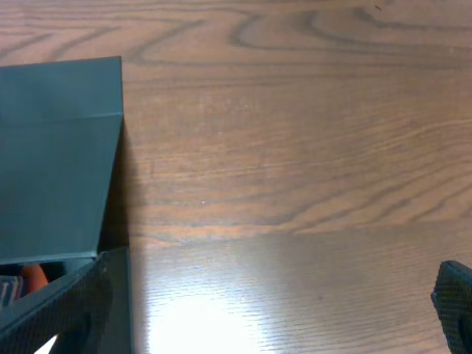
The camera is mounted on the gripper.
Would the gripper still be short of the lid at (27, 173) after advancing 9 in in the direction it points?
yes
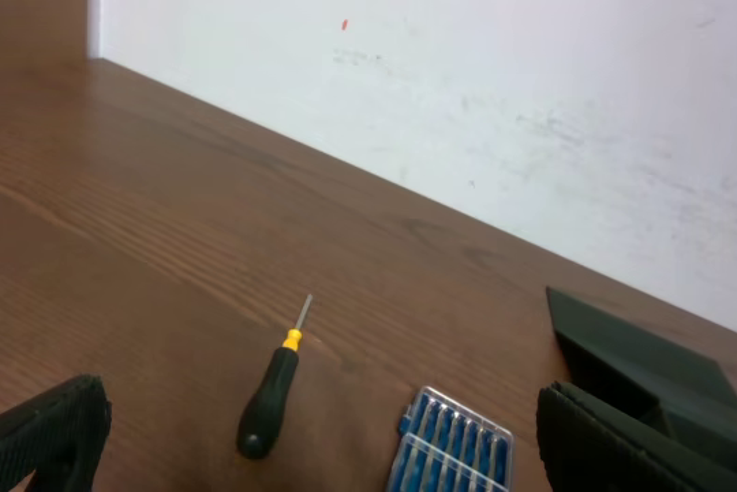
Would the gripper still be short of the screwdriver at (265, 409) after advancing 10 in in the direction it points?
no
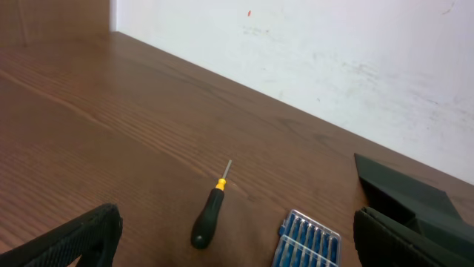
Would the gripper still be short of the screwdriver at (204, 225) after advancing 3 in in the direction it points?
yes
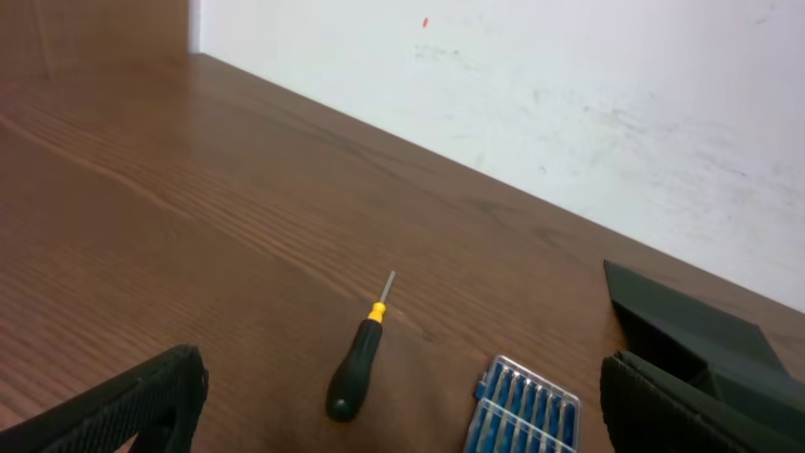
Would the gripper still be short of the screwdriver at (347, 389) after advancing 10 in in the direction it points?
no
